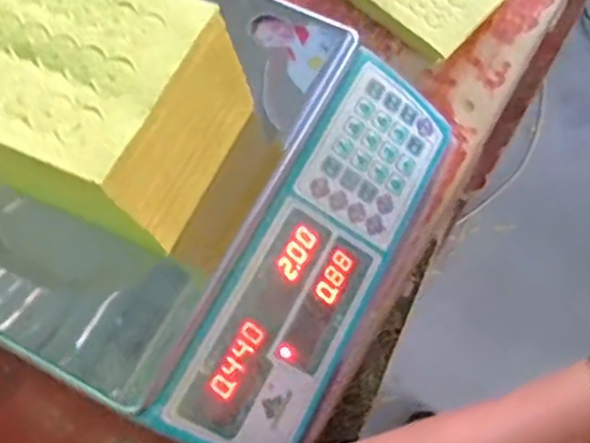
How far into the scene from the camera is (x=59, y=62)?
1.153ft

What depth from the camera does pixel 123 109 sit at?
0.337 m

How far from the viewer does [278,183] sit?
45.2 cm

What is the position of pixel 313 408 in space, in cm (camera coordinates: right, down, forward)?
(1.5, 12.5, 45.9)

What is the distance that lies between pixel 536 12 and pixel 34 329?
488 mm

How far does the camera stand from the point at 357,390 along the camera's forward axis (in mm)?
997

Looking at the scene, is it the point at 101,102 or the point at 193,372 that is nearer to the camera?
the point at 101,102

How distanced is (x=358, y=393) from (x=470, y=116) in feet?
1.877

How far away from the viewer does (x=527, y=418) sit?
0.360m

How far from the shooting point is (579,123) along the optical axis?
1.479 metres

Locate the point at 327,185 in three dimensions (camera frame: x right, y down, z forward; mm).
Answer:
(25, -27, 466)

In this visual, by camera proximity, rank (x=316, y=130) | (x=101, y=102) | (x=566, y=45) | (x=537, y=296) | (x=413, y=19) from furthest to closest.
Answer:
(x=566, y=45) > (x=537, y=296) > (x=413, y=19) > (x=316, y=130) > (x=101, y=102)

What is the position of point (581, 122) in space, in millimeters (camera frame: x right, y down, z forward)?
(697, -241, 1476)

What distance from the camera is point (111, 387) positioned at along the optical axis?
41.2 cm

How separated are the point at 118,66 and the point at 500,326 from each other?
112.7 cm

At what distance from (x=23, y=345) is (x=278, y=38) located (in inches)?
10.36

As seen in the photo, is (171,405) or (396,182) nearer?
(171,405)

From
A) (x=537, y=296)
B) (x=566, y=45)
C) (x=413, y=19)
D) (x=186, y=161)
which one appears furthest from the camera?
(x=566, y=45)

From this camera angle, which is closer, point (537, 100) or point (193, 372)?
point (193, 372)

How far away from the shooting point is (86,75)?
346 mm

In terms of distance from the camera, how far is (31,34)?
35.8cm

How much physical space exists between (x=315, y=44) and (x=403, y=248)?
17.0 cm

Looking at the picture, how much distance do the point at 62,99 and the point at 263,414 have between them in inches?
9.39
